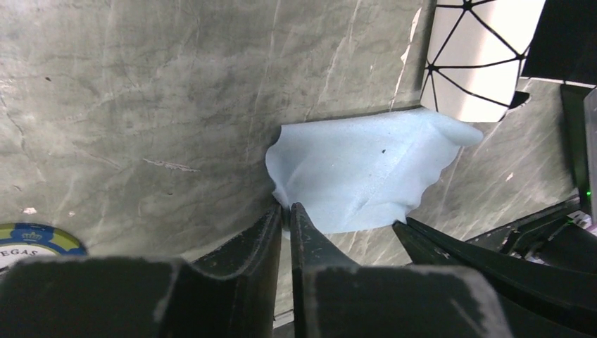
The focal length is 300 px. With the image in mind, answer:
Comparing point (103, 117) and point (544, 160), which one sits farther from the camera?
point (544, 160)

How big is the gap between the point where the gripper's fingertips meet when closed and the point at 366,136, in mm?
53

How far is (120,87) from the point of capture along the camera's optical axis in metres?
0.093

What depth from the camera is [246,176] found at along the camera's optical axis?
133 mm

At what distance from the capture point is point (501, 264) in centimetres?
15.5

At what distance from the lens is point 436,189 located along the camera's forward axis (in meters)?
0.218

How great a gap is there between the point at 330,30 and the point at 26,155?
0.109m

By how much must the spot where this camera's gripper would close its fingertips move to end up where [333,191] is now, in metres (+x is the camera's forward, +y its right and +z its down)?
(0.015, 0.025, -0.006)

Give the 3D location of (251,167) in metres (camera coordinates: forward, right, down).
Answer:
(0.132, -0.020, -0.001)

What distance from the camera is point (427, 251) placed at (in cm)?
18.2

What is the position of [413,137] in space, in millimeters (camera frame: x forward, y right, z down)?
(164, 63, -18)

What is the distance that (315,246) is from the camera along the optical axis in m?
0.088

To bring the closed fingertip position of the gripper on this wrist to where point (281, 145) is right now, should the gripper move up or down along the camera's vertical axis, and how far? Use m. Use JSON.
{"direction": "up", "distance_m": 0.029}

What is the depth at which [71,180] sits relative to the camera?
0.329ft

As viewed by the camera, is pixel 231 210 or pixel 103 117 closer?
pixel 103 117

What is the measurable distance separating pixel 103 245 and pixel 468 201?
10.21 inches

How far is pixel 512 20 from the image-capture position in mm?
109

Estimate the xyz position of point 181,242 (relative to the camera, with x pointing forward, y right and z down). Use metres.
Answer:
(0.136, -0.052, 0.032)

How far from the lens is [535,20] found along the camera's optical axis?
110 millimetres

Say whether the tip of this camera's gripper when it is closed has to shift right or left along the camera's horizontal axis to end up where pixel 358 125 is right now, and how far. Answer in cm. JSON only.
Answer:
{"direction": "right", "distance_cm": 3.5}

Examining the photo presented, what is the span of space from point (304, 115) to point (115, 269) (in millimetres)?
106

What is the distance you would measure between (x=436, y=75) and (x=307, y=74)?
0.060 meters

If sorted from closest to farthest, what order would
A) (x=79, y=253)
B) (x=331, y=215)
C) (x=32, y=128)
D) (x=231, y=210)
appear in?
(x=32, y=128)
(x=79, y=253)
(x=231, y=210)
(x=331, y=215)

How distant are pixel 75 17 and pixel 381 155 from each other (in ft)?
0.445

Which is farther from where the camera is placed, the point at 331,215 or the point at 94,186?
the point at 331,215

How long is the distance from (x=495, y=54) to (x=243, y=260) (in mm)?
118

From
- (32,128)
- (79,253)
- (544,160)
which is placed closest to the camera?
(32,128)
